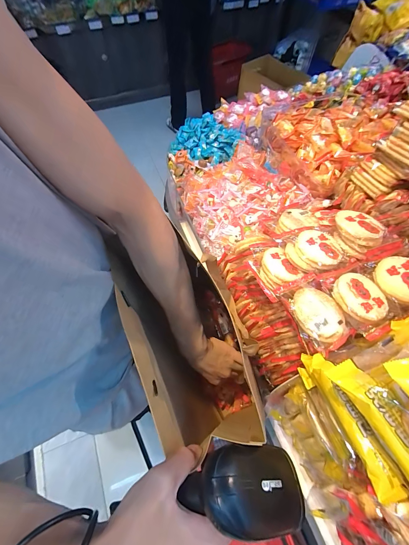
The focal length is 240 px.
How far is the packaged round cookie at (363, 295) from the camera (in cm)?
33.5
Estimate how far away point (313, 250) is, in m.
0.380
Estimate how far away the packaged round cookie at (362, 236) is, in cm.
39.8
